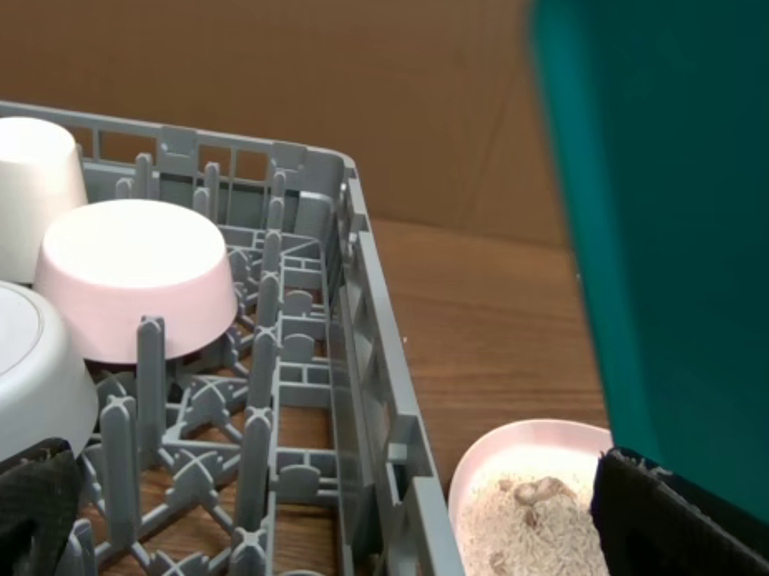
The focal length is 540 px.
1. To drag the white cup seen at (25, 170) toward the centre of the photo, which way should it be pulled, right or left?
Right.
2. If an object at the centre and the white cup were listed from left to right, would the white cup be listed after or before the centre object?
Before.
